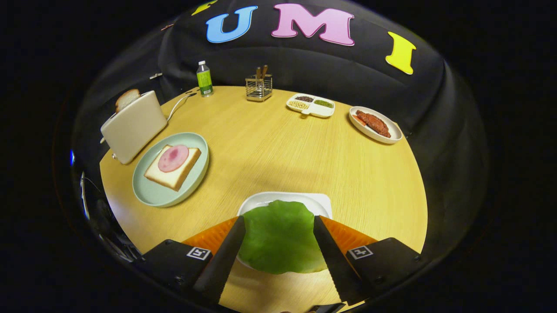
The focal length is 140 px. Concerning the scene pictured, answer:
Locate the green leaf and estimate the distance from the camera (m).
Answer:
(278,243), 0.125 m

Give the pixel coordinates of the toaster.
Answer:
(132, 125)

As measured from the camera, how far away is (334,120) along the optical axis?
1.288 feet

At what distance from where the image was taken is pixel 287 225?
0.143m

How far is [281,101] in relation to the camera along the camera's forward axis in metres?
0.468

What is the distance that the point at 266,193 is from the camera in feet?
0.653

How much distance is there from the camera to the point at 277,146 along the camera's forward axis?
29.6 centimetres

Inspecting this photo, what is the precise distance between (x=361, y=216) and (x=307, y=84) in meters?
0.624

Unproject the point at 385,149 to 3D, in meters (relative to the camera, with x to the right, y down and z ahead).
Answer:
(0.280, -0.040, 0.313)

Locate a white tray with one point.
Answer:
(286, 197)

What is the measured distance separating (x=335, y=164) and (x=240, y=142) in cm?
20.5

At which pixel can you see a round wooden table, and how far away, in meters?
(278, 148), 0.291 meters

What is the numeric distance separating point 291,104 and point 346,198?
1.148 feet

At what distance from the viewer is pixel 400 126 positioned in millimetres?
556

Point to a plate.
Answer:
(150,193)

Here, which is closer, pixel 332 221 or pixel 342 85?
pixel 332 221

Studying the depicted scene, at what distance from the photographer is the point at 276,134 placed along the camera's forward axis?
324 mm

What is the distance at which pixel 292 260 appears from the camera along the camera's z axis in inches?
4.33

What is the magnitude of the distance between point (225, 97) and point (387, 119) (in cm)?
64.4

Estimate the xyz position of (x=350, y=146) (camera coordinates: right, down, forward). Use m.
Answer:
(0.164, -0.044, 0.311)

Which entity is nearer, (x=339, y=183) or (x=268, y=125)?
(x=339, y=183)
